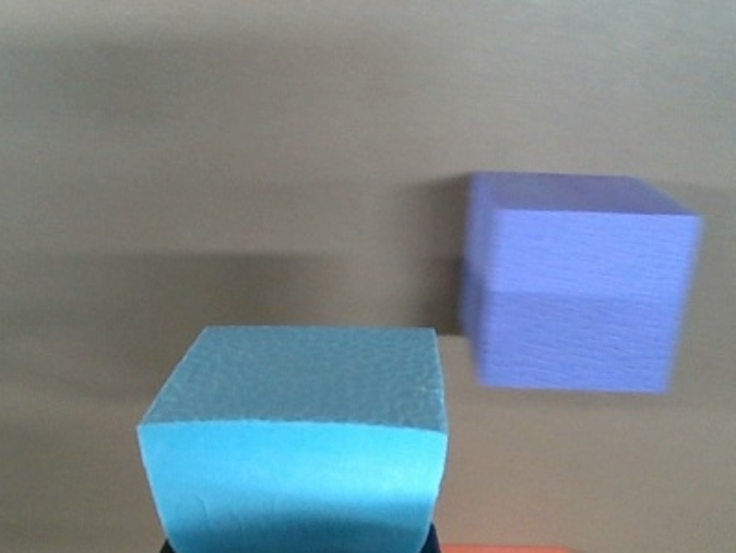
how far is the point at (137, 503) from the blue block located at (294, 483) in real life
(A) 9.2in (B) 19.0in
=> A
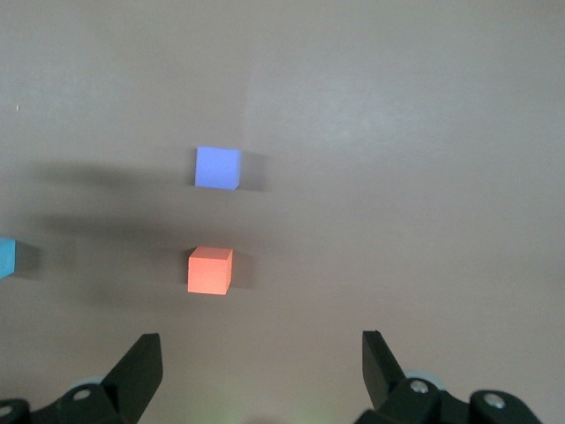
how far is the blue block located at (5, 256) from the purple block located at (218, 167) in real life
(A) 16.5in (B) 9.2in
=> A
